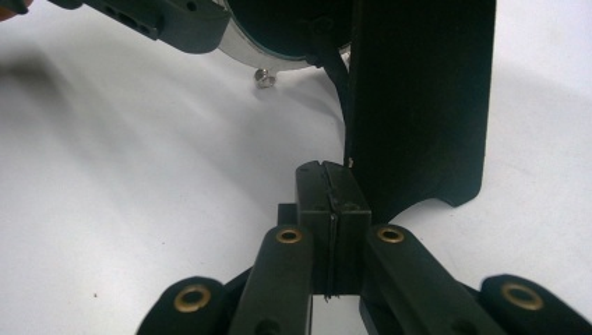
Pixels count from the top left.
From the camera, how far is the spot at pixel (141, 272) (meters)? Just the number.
0.116
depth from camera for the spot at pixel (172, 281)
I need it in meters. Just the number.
0.115
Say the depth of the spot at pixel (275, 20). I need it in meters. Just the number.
0.124
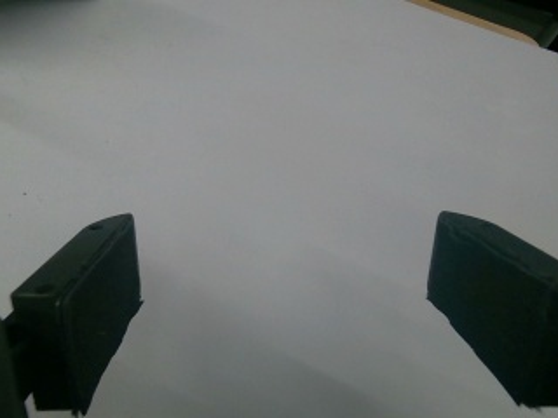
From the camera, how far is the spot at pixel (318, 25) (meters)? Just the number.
0.304
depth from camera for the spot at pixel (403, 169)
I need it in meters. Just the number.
0.209
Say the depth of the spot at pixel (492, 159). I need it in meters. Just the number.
0.238
